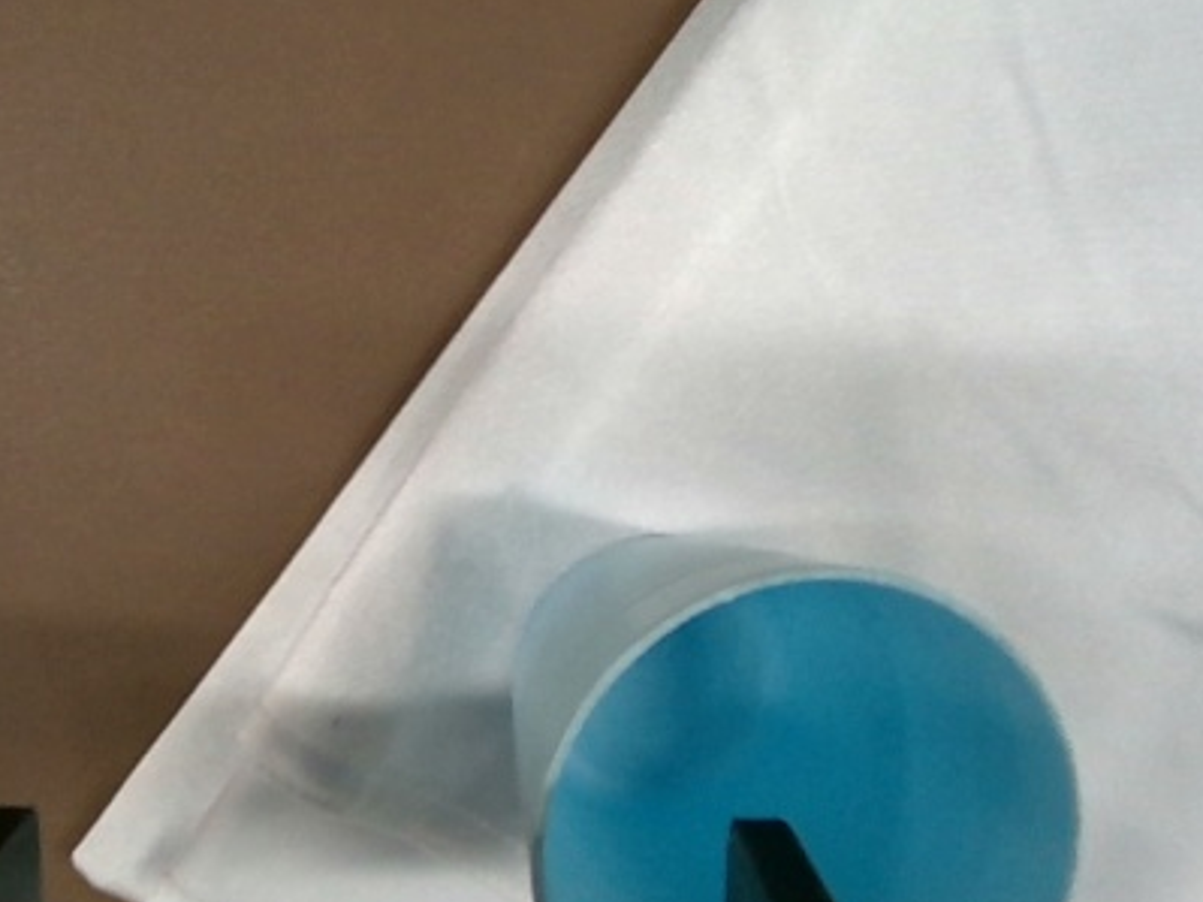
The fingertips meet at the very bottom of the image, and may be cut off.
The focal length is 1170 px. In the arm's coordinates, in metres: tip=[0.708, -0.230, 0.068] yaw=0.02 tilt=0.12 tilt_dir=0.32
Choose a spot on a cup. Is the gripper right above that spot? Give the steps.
Cup: at (707, 680)
Going straight down, the gripper lands at: (368, 732)
Offset right in the image ~ 0.068 m
Offset up in the image ~ 0.007 m
Image right, in the arm's axes = (cos(yaw), sin(yaw)) = (cos(0.02), sin(0.02)) = (1.000, 0.020)
Image up, in the arm's axes = (-sin(yaw), cos(yaw)) = (-0.020, 1.000)
Move = offset right * image right + offset up * image up = 0.068 * (1.000, 0.020) + 0.007 * (-0.020, 1.000) = (0.068, 0.008) m
New position = tip + move = (0.708, -0.230) + (0.068, 0.008) = (0.776, -0.222) m
Distance to move = sqrt(0.068**2 + 0.008**2) = 0.068 m
Lined up (within 0.02 m)? 0.068 >= 0.02, so no
